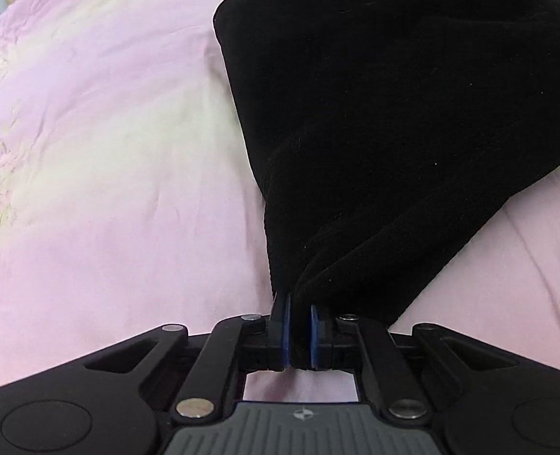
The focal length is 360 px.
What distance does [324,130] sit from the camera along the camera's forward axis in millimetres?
180

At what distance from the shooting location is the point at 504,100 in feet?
0.533

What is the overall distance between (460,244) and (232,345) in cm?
12.4

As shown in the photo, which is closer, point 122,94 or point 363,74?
point 363,74

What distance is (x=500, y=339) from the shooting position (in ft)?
0.457

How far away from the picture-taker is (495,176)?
15.5 centimetres

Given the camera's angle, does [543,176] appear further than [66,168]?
No

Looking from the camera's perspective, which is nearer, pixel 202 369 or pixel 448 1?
pixel 202 369

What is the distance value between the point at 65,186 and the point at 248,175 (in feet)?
0.546

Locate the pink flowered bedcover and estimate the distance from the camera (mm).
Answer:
(83, 111), 316 mm

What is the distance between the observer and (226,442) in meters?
0.052

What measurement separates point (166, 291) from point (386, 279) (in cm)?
12.0

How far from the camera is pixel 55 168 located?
280 millimetres

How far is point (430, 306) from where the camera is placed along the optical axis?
152 millimetres

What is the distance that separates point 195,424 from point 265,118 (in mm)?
176

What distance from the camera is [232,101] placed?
0.265 meters

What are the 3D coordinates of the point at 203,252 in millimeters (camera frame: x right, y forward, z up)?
(-43, 201, -14)

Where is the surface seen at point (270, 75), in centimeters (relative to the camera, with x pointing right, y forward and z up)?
(-0.7, 21.2, 9.6)
